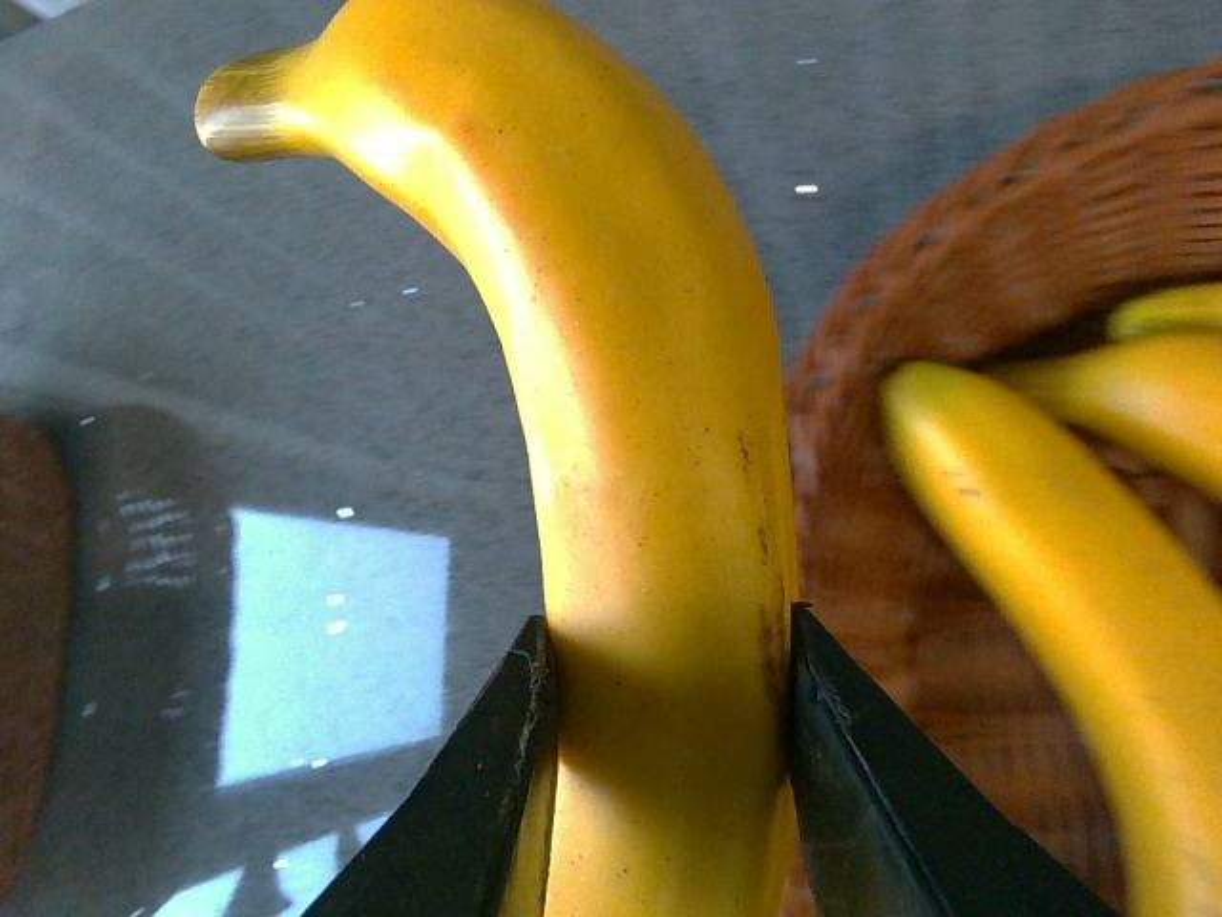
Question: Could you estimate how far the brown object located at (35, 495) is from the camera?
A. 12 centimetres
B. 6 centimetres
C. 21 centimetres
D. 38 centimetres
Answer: D

